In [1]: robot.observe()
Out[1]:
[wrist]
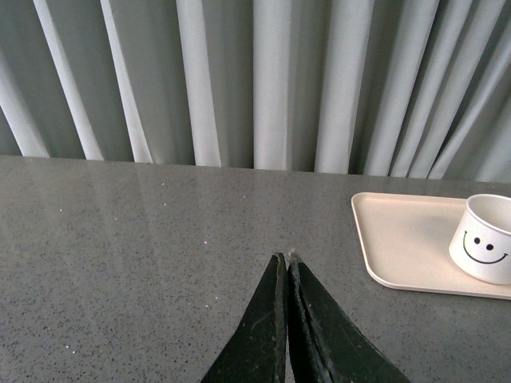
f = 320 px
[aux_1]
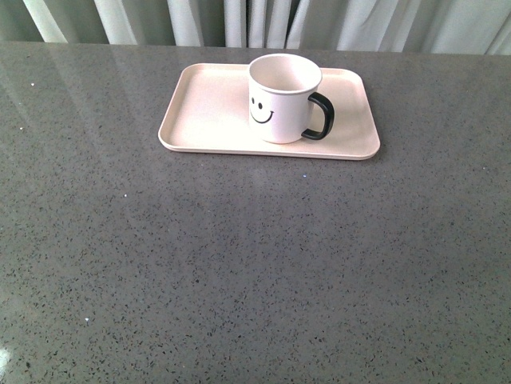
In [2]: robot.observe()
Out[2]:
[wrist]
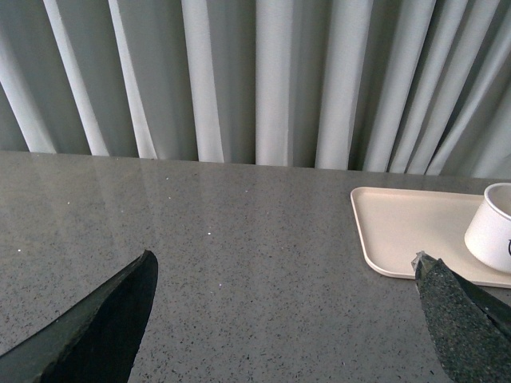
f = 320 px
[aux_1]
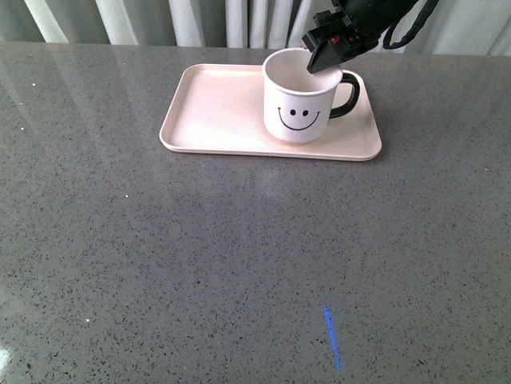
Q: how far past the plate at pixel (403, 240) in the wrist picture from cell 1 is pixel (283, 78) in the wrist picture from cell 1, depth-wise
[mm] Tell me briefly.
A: Around 86 mm deeper.
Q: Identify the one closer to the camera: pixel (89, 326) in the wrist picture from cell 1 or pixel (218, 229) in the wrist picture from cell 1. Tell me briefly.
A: Pixel (89, 326) in the wrist picture from cell 1, by the look of it.
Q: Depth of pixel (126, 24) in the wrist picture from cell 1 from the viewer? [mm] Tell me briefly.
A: The camera is 530 mm from pixel (126, 24) in the wrist picture from cell 1.
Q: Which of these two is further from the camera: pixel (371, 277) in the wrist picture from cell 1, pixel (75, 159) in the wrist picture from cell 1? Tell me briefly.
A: Pixel (75, 159) in the wrist picture from cell 1 sits farther back.
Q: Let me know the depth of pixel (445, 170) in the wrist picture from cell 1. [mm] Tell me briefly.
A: Maybe 638 mm.
